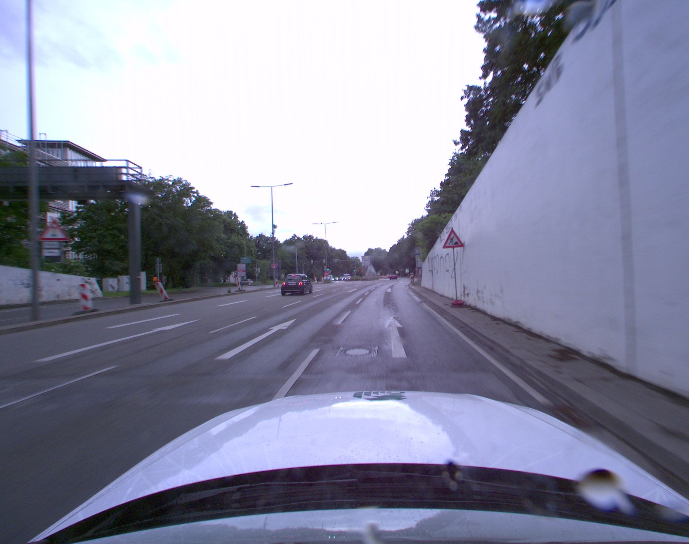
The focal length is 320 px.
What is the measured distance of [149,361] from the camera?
5988mm

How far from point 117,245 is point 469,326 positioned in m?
40.5

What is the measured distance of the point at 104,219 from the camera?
1457 inches

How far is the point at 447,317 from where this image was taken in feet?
32.3

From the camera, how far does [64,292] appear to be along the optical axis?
26.8m

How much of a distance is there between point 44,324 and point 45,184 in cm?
848

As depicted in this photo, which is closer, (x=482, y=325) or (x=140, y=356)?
(x=140, y=356)

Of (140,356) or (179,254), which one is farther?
(179,254)

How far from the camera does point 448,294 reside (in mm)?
15278

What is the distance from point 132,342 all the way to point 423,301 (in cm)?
1165

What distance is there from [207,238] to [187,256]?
14.6 ft

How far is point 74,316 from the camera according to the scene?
11743mm

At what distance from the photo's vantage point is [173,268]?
42526 millimetres

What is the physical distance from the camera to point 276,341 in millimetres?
7354

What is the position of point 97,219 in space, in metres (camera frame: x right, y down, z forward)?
(-26.67, -5.69, 37.69)

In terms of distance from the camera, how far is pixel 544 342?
17.9ft

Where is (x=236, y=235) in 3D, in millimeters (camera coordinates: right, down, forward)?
(-23789, -8000, 74039)

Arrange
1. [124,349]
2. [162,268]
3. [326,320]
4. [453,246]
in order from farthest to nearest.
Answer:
1. [162,268]
2. [453,246]
3. [326,320]
4. [124,349]

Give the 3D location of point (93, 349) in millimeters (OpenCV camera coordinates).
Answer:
(-5103, 1583, 7111)

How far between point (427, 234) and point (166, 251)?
44.9 metres

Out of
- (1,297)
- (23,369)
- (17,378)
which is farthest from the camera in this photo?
(1,297)

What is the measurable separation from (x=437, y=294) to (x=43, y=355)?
51.1ft
